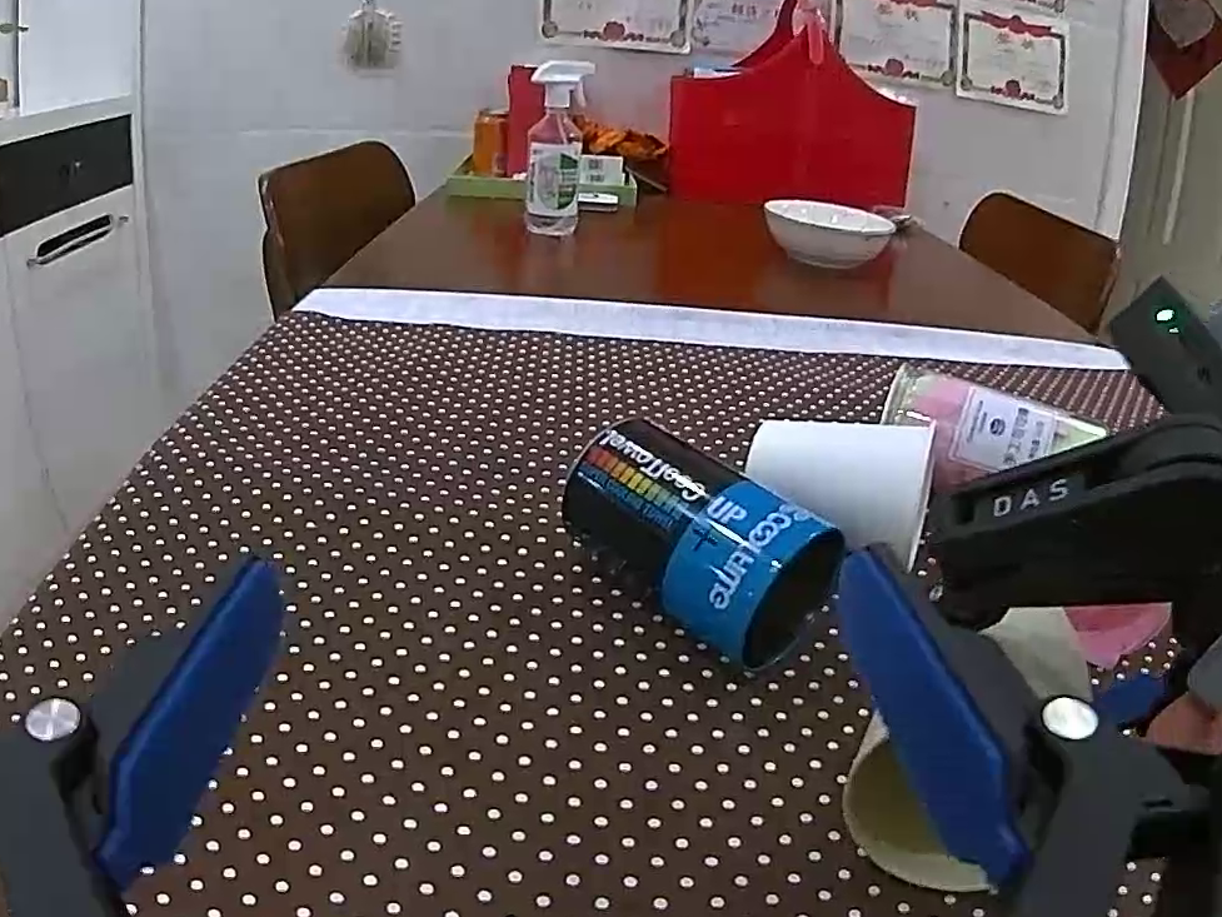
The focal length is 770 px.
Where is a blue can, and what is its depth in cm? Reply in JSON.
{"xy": [739, 561], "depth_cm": 26.6}
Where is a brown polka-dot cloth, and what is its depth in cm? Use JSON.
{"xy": [510, 866], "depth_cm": 19.7}
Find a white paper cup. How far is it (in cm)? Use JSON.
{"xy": [878, 803], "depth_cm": 20.1}
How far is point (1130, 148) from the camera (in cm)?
133.7
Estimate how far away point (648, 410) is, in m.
0.502
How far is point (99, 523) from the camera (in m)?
0.333
